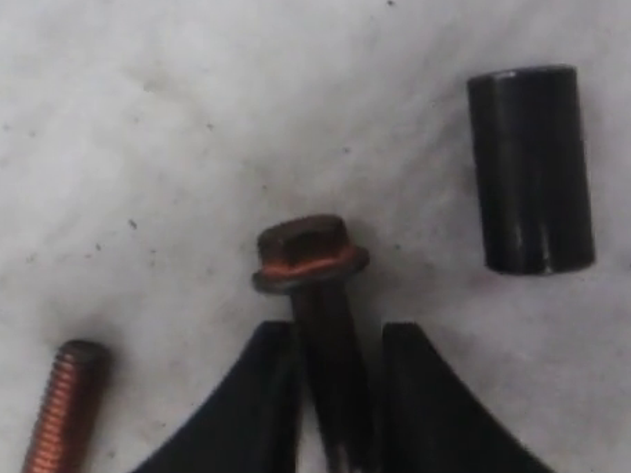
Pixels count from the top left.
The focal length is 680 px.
Can you tell if the sleeve near [529, 170] is more than 0.072 m away from the camera? Yes
Please determine whether point [526, 436] is closer to the camera than point [504, 469]. No
Point [550, 26] is how far from the camera? 0.120 m
What's the z-distance of point [37, 215] from the camera? 0.126 m
how far between the sleeve near [529, 170] and point [526, 436] 0.052 m
